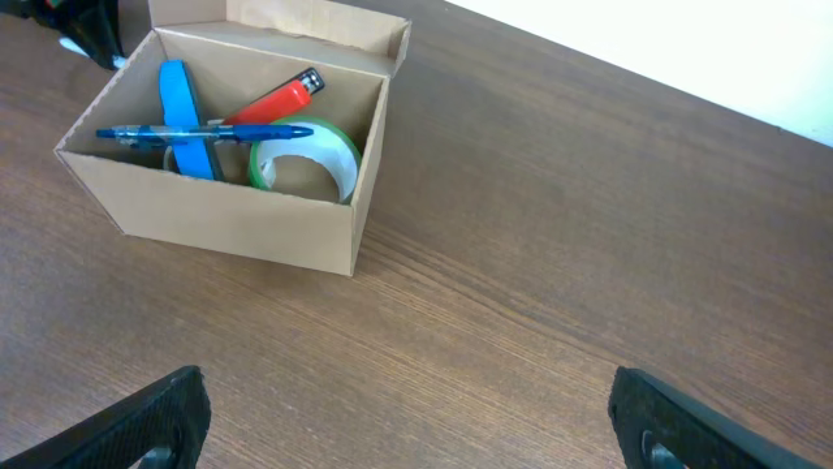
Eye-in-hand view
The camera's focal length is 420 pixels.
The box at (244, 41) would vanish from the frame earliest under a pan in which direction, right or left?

Right.

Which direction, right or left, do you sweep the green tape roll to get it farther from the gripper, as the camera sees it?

Left.

